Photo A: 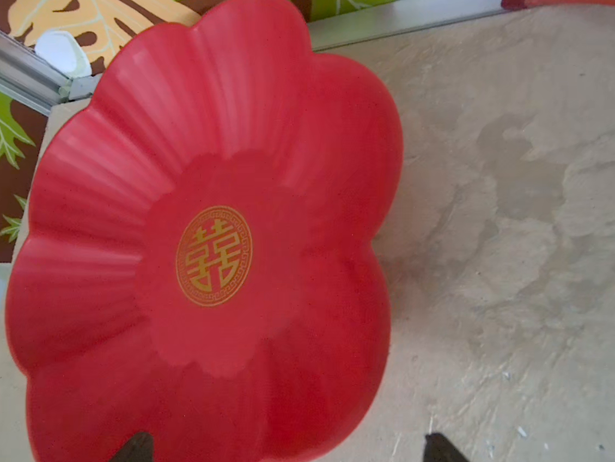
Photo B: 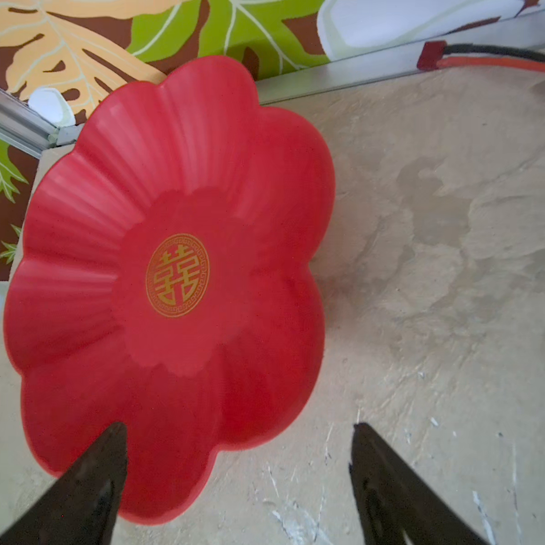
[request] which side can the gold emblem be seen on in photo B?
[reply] left
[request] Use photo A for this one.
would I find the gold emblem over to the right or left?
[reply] left
